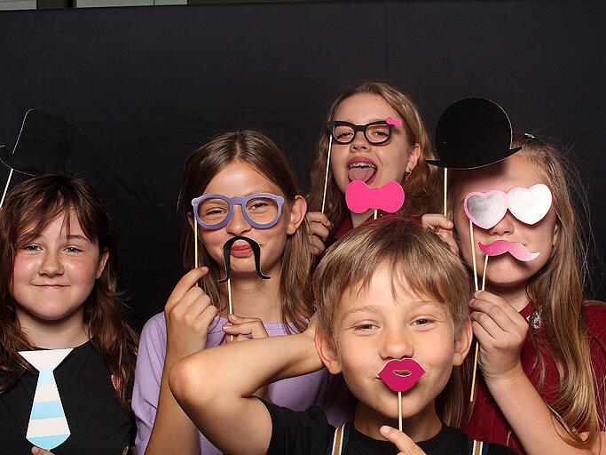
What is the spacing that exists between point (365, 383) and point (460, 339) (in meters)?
0.23

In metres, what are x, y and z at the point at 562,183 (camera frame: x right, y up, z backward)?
(0.61, 0.10, -1.76)

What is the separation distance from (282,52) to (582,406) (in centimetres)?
161

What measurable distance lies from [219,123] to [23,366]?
1.19m

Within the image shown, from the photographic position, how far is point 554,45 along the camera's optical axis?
8.51 ft

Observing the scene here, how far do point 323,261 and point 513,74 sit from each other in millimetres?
1445

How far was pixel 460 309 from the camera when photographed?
1.41 meters

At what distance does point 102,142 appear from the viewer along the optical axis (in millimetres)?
2692

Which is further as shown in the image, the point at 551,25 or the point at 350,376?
the point at 551,25

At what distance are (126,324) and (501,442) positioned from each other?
100 cm

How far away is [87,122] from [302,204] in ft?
3.63

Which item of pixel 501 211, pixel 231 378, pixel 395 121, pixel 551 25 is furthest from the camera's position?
pixel 551 25

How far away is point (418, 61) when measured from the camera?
2634 millimetres

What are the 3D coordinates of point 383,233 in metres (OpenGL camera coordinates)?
(0.16, -0.01, -1.45)

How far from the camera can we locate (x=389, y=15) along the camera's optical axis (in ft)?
8.53

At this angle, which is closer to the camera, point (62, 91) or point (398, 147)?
point (398, 147)

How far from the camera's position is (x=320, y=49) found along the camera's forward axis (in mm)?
2648

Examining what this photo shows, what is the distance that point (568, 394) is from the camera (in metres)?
1.61

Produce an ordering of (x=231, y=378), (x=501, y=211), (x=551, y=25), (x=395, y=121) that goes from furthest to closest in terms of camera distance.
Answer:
(x=551, y=25) > (x=395, y=121) > (x=501, y=211) > (x=231, y=378)

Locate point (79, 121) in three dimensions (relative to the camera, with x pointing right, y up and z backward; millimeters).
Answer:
(-803, 381, -2687)

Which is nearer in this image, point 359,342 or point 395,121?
point 359,342

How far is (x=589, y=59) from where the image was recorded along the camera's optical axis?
2584mm

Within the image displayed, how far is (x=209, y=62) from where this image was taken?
2.67 metres
